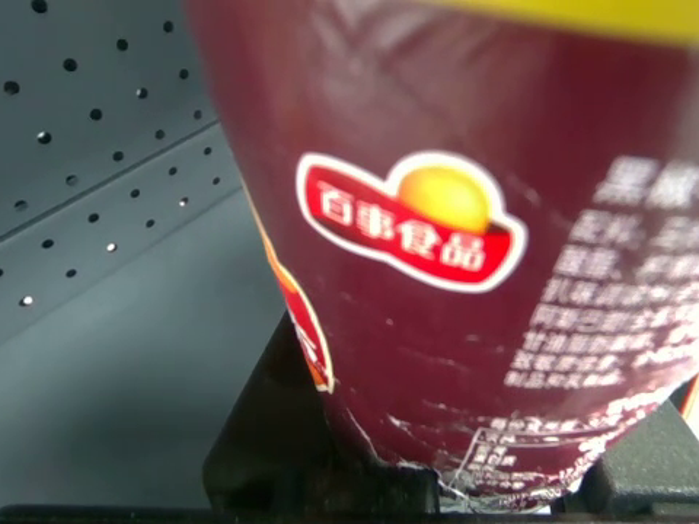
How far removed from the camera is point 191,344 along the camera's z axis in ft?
0.877

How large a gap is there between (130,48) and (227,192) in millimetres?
105

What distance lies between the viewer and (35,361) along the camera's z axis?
251 mm

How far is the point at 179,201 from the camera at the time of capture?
28.7 cm

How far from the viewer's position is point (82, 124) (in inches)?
8.85

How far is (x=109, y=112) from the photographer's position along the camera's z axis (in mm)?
231

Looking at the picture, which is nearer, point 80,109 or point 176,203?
point 80,109

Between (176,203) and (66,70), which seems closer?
(66,70)

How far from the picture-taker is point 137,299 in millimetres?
276

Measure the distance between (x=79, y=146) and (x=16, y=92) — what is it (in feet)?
0.105

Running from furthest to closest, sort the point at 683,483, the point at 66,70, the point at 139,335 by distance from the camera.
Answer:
the point at 139,335 → the point at 66,70 → the point at 683,483

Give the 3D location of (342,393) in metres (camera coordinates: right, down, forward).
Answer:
(-0.001, 0.018, 0.063)

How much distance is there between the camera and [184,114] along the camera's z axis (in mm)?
261

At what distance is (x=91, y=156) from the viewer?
235mm

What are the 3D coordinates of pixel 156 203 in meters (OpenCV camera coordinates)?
(-0.106, -0.033, 0.275)

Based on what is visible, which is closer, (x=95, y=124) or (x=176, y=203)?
(x=95, y=124)

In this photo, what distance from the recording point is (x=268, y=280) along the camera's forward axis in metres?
0.296

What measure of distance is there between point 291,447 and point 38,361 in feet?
0.761

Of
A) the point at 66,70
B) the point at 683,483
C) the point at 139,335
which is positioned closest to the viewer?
the point at 683,483

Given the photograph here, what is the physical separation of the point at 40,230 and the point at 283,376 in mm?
205

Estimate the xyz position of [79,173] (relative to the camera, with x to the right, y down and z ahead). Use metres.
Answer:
(-0.126, -0.041, 0.235)

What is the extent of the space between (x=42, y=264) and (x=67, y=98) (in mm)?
82

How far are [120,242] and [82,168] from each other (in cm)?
4.8
